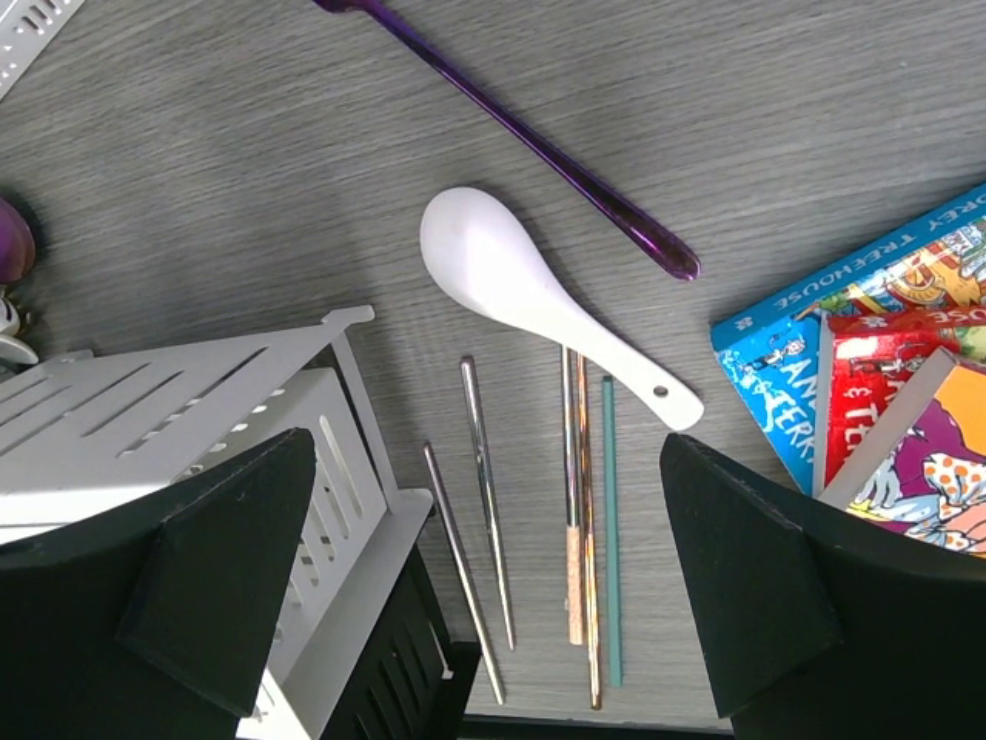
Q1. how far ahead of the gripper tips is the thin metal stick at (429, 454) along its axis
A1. 0.07 m

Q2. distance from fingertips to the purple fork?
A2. 0.12 m

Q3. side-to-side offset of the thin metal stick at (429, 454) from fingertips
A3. 0.03 m left

